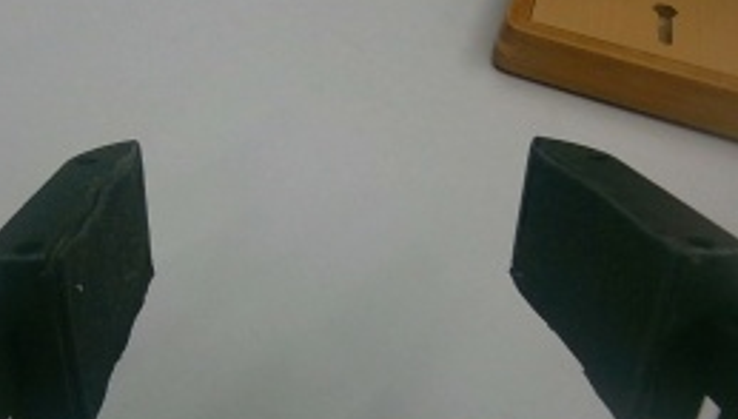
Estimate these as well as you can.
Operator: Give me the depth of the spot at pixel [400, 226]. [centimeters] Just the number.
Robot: 19.7
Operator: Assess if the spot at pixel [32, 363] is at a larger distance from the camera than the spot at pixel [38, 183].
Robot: No
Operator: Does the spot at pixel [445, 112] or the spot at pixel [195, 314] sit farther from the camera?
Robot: spot at pixel [445, 112]
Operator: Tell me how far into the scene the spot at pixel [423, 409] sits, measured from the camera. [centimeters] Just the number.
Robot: 15.7
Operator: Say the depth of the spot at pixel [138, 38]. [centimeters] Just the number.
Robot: 23.9
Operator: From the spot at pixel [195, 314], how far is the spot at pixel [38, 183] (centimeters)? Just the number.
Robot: 7.0
